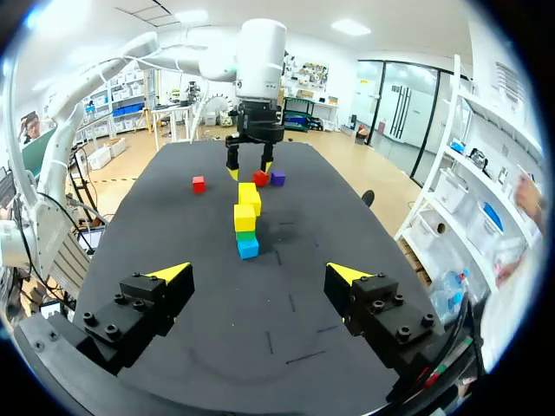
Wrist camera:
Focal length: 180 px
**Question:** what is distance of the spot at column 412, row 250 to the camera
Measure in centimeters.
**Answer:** 123.8 centimeters

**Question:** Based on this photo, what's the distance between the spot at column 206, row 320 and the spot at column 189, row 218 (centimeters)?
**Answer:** 22.1 centimeters

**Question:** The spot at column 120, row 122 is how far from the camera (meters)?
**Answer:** 3.100 meters

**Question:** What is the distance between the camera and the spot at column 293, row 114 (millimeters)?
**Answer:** 3817 millimeters

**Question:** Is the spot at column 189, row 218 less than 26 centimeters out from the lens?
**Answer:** Nope

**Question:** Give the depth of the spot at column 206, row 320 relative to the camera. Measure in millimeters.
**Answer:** 210 millimeters

